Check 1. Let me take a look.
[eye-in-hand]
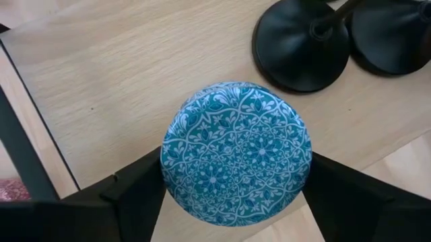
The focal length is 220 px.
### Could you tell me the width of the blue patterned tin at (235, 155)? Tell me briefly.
The blue patterned tin at (235, 155): about 5.7 cm.

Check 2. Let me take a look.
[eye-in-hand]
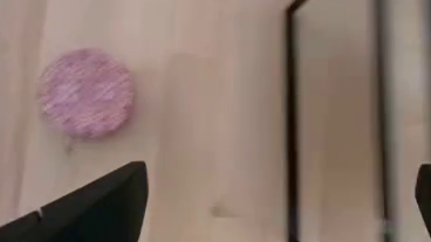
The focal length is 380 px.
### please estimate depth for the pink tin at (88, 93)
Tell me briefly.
The camera is 25.4 cm from the pink tin at (88, 93).

